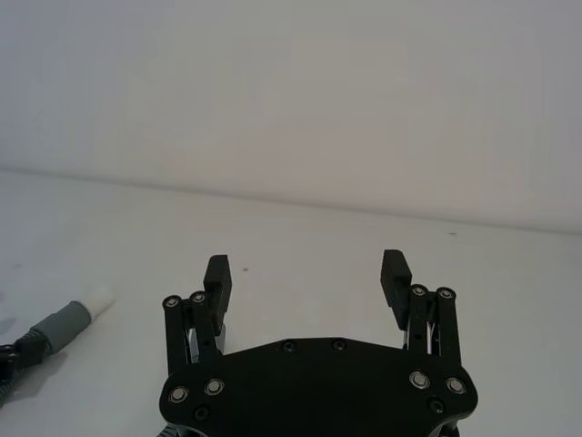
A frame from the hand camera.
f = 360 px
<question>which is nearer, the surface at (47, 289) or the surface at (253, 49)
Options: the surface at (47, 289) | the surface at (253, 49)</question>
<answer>the surface at (47, 289)</answer>
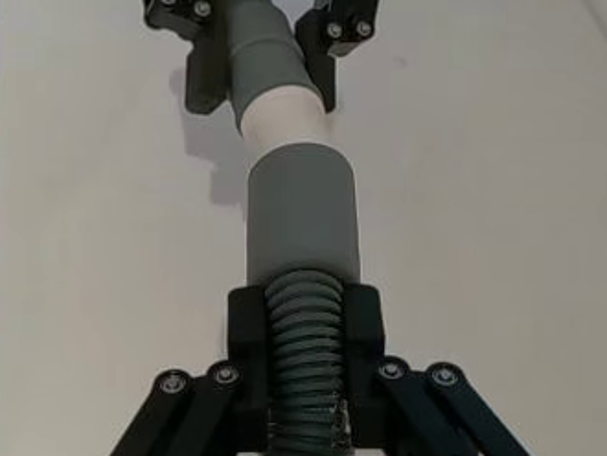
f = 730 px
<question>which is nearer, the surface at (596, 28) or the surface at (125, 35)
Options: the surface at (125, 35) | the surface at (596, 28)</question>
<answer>the surface at (125, 35)</answer>
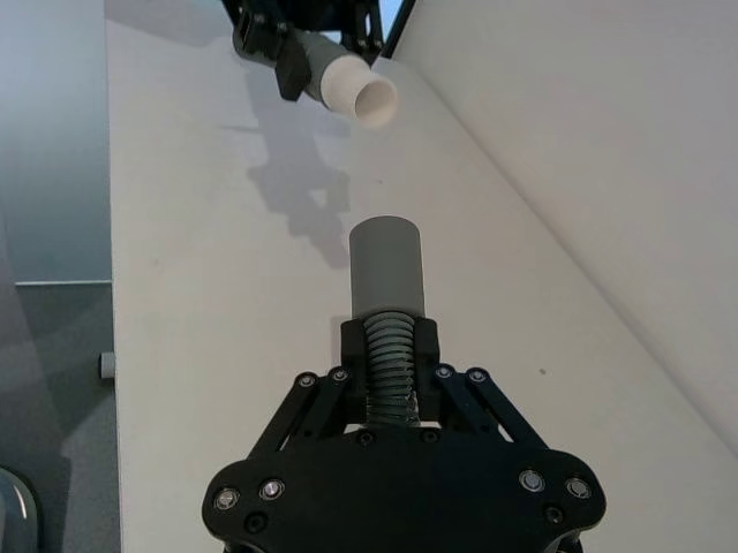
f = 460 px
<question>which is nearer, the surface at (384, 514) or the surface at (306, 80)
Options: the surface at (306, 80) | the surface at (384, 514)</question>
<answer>the surface at (384, 514)</answer>
